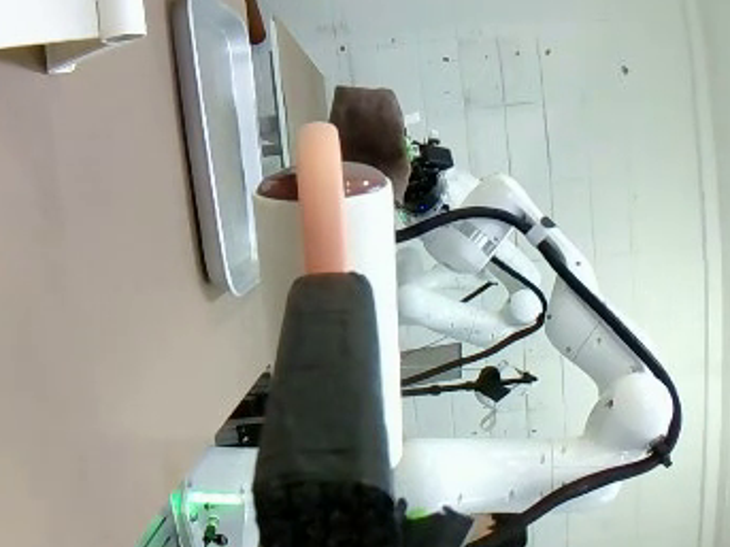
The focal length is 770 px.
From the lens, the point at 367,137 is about 97.9 cm away.
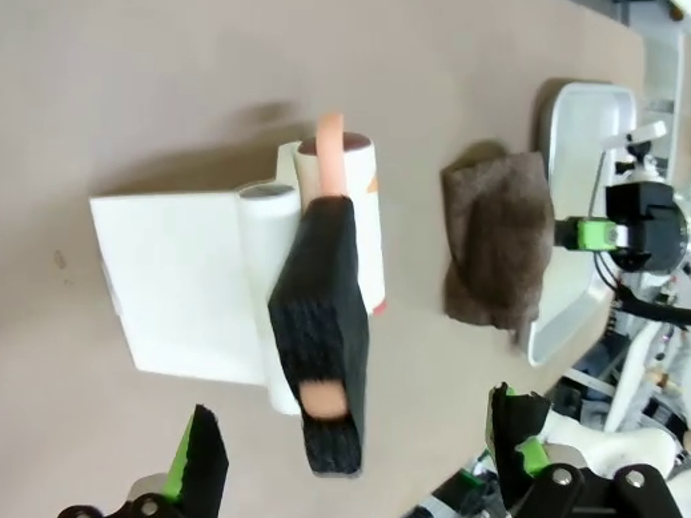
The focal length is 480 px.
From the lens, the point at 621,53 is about 61.7 cm away.
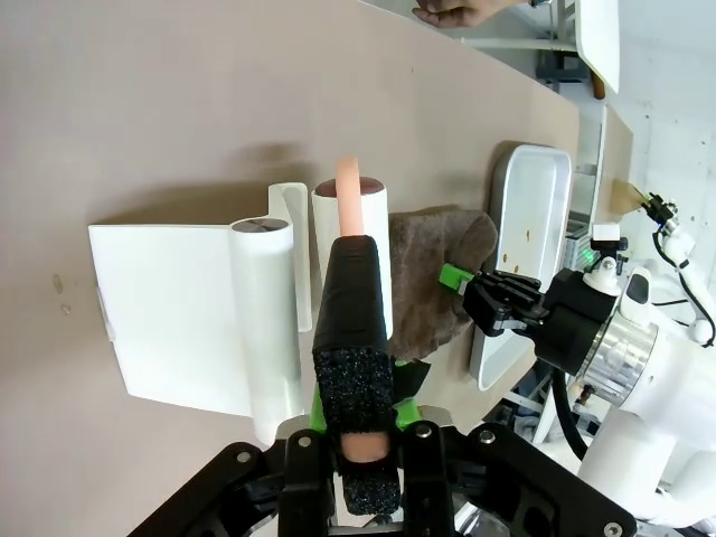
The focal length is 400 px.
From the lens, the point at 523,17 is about 226.8 cm away.
